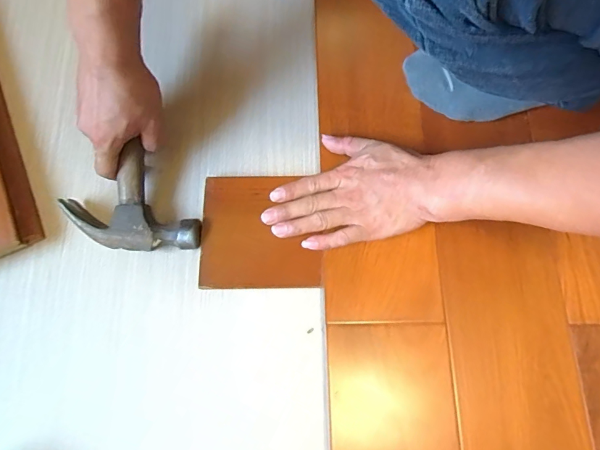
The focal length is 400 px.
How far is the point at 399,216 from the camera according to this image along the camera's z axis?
0.408m

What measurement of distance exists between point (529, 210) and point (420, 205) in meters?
0.096

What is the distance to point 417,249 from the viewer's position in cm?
43.5

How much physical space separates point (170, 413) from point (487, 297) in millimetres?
346

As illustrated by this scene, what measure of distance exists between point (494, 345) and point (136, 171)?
0.413 metres

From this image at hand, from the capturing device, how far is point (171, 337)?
423 mm

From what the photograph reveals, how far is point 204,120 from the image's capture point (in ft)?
1.619

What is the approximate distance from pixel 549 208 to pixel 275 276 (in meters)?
0.257

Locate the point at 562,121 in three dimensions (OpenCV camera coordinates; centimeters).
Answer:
(29.9, -11.7, 46.4)

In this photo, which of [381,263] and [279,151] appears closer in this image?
[381,263]

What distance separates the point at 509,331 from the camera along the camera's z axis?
414mm

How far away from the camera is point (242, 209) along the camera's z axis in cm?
44.6

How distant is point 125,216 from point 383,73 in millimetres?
344

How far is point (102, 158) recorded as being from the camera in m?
0.410

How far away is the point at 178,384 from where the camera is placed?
0.412 meters

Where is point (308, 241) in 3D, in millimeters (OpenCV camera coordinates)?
(9, 17, 426)

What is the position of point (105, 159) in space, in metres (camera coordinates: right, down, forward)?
(-0.200, -0.067, 0.408)

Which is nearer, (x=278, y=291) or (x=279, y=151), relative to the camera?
(x=278, y=291)

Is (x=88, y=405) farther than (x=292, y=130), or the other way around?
(x=292, y=130)

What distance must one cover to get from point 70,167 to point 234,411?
339 mm

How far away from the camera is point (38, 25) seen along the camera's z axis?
20.84 inches
